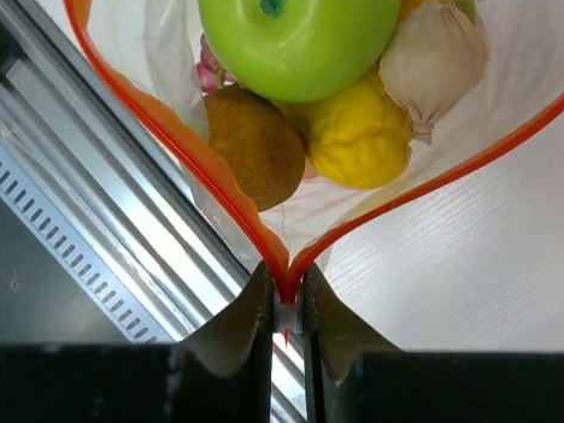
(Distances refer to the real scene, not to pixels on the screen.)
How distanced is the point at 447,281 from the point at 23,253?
1.244 ft

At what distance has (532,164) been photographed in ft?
1.087

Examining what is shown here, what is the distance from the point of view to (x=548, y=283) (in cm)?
35.0

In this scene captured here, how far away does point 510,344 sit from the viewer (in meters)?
0.370

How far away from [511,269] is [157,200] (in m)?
0.287

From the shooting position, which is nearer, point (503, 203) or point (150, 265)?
point (503, 203)

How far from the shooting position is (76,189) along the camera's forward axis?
420 millimetres

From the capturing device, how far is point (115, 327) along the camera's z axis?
454mm

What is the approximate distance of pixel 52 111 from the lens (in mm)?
405

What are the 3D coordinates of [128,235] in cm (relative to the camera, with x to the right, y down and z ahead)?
(-13.2, 2.0, 42.2)

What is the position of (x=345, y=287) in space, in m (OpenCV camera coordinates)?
(0.053, 0.061, 0.391)

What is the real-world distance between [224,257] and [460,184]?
0.198m

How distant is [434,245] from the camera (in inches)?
14.29

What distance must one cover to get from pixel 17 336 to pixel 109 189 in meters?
0.197

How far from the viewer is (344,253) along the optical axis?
38.1 centimetres

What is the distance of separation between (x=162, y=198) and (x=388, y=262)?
0.636ft

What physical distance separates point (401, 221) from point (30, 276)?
0.346m

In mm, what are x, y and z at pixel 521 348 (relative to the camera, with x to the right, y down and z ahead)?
(189, 108, 369)

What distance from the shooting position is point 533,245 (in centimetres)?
34.6

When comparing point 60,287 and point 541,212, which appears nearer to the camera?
point 541,212
